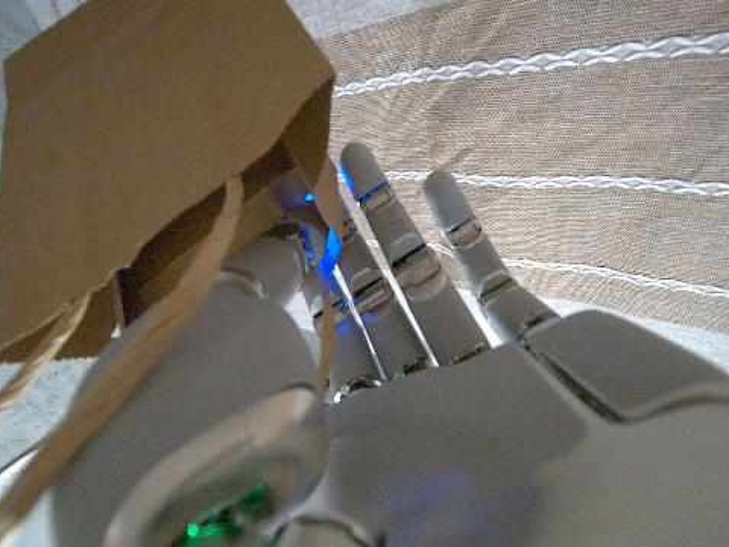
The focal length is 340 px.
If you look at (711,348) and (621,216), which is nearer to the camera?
(621,216)

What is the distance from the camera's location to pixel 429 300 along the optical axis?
0.347 ft

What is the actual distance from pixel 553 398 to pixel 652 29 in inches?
13.52

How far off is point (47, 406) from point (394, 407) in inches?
36.82

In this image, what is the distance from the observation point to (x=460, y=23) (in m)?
0.324

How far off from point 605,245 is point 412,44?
293mm

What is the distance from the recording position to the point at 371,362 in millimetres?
114

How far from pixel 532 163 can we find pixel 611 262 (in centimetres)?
14.5

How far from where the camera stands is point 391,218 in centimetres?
11.9

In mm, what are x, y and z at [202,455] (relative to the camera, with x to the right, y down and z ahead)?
(-21, 22, 44)

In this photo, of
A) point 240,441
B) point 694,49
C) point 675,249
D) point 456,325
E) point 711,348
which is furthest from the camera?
point 711,348

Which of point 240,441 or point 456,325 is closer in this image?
point 240,441

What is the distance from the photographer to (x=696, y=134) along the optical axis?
288 millimetres

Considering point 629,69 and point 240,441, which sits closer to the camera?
point 240,441

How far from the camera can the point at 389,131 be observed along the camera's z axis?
429 mm

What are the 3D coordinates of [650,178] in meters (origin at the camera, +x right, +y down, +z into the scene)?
(0.276, -0.084, 0.322)

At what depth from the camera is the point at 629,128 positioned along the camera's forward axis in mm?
307

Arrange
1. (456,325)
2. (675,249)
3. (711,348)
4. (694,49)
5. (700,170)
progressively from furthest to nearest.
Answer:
(711,348), (675,249), (700,170), (694,49), (456,325)

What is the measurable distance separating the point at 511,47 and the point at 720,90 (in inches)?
6.51

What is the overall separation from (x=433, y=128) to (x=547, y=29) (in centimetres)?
13.5

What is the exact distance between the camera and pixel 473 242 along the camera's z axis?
4.88 inches

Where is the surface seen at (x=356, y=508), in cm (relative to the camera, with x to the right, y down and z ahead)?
(-0.1, 3.4, 5.2)

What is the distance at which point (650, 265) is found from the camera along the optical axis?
0.367 metres
